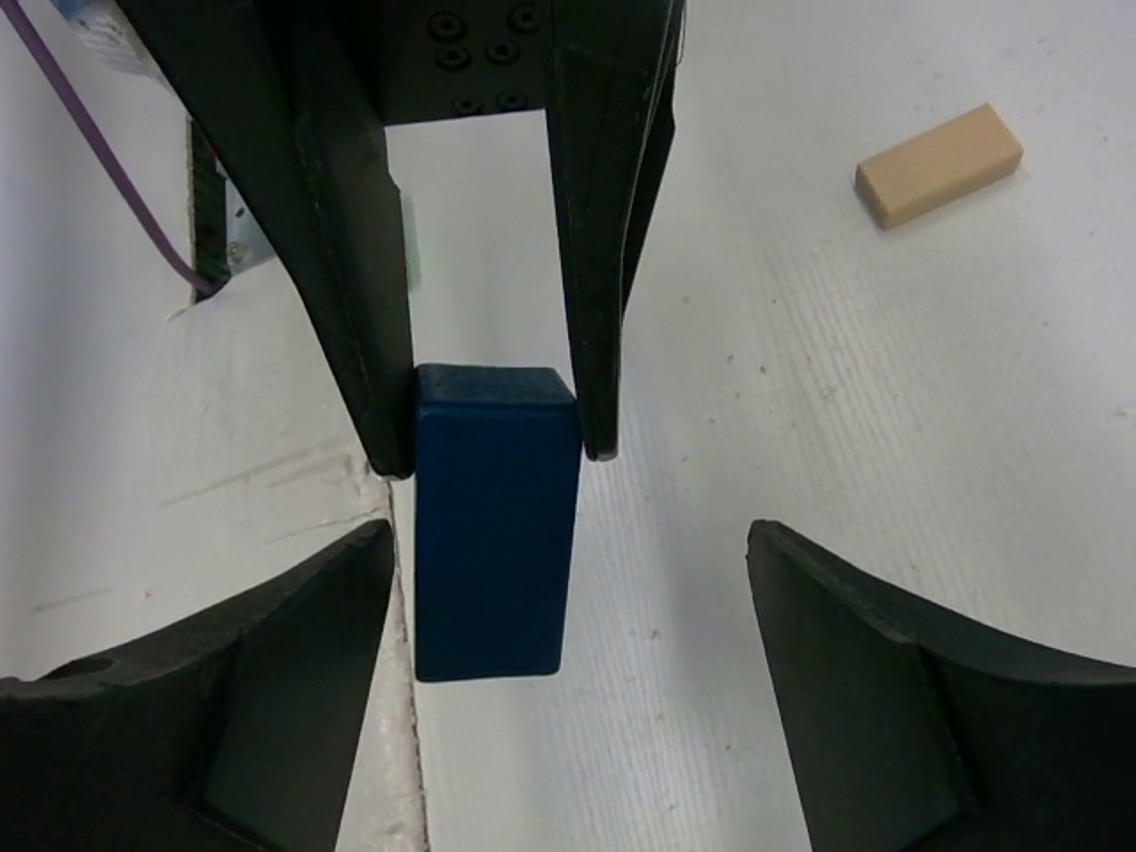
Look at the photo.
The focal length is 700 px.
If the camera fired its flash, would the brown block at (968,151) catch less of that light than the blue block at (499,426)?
yes
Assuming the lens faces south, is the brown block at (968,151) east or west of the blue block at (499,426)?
west
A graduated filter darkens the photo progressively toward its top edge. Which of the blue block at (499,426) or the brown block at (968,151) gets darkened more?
the brown block
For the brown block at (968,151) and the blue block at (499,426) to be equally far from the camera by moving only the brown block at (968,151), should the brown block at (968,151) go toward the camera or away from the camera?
toward the camera
